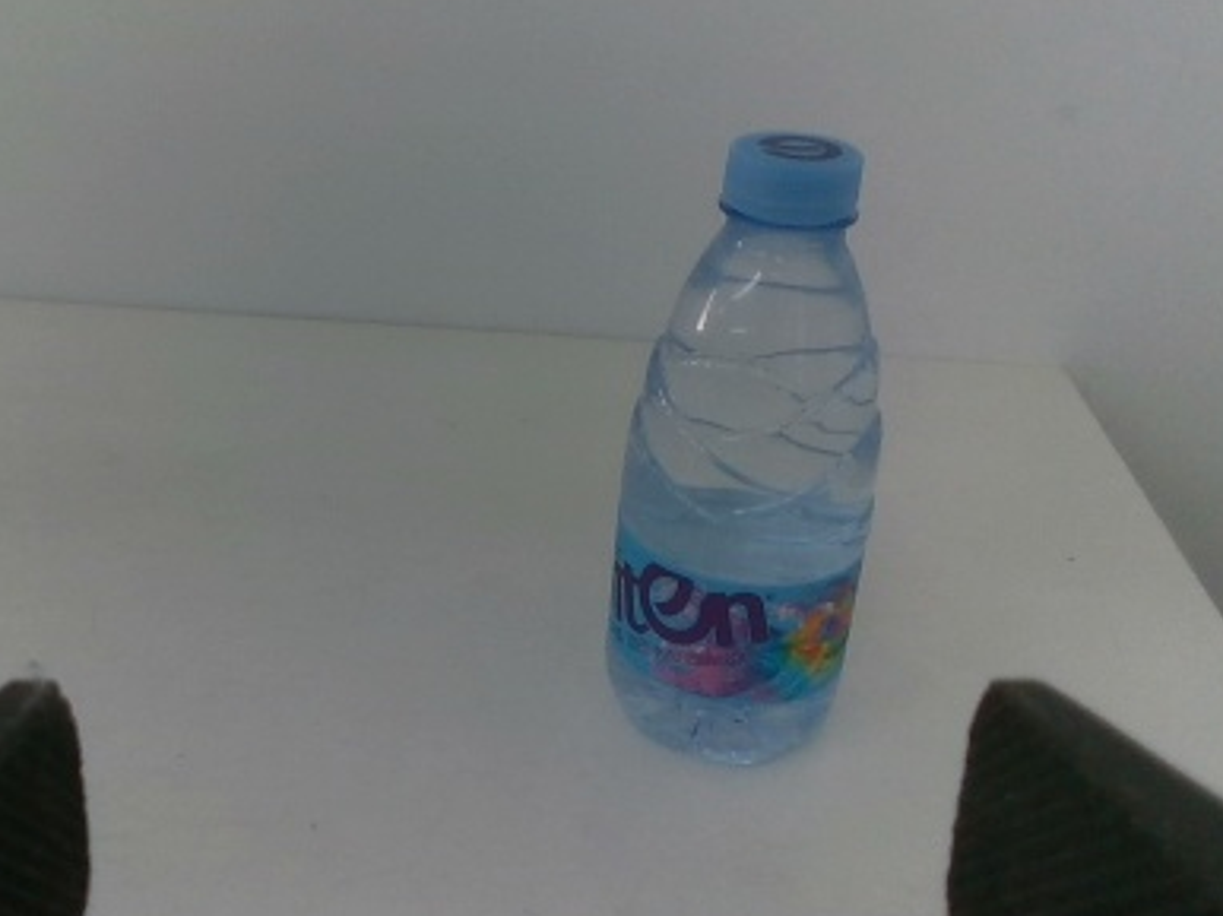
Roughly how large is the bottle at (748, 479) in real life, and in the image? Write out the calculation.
Real size ≈ 16.4 cm
Edge pixels: (714, 757), (792, 134)
Size in pixels = √((792 - 714)² + (757 - 134)²) = 628 px
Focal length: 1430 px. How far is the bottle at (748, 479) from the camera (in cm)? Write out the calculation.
Depth = focal length · real size / size in pixels = 1430 · 16.4 / 628 = 37.3 cm
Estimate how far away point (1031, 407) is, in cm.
60.1
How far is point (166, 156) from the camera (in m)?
0.64
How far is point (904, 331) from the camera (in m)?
0.64
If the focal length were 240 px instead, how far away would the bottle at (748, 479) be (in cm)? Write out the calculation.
Depth = focal length · real size / size in pixels = 240 · 16.4 / 628 = 6.3 cm
